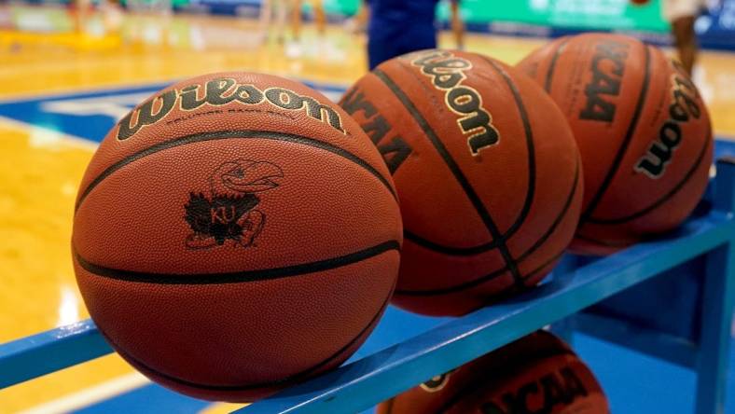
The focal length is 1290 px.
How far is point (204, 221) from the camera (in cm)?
91.4
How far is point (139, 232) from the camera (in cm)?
92.4
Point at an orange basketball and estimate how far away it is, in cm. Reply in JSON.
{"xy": [237, 235], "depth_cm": 91.7}
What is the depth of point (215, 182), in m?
0.920
